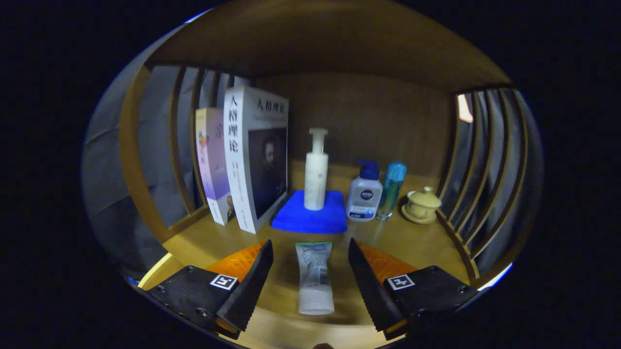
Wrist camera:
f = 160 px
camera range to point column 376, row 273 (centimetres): 8.1
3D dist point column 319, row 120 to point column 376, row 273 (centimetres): 35.2
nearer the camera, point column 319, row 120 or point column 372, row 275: point column 372, row 275
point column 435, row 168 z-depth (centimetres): 31.3
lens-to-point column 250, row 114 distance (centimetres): 18.9
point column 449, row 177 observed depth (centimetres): 28.0
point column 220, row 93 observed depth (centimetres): 24.3
